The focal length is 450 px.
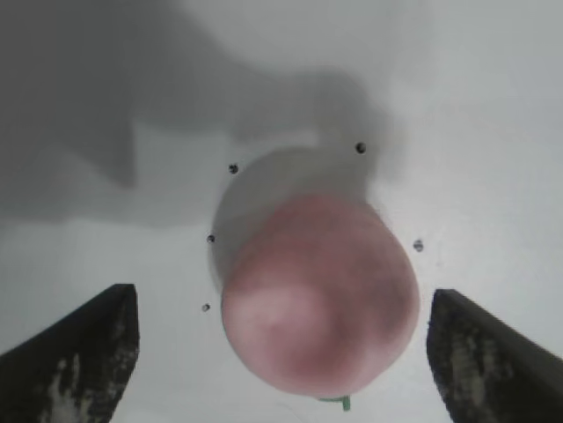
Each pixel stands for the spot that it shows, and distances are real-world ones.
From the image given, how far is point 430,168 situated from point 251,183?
0.218ft

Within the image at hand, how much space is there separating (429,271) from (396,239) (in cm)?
2.0

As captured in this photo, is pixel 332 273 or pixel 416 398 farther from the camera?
pixel 416 398

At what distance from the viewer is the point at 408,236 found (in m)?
0.171

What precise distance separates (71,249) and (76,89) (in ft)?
0.194

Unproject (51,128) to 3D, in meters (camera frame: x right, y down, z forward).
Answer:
(-0.084, -0.026, 0.164)

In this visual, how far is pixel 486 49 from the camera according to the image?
160mm

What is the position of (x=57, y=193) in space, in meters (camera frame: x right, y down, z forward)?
(-0.084, -0.003, 0.168)

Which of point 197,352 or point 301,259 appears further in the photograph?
point 197,352

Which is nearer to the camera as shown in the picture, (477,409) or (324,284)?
(477,409)

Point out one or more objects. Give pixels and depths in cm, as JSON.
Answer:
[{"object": "peach", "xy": [318, 307], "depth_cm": 14.0}]

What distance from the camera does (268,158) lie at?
16.6 cm

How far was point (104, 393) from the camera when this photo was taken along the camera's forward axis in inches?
3.99

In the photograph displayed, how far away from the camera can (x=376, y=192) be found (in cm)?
16.8

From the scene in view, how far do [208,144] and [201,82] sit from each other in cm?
2.2

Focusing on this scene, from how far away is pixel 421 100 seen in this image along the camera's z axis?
6.40 inches

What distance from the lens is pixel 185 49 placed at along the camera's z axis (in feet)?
0.523

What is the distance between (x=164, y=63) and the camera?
0.160m
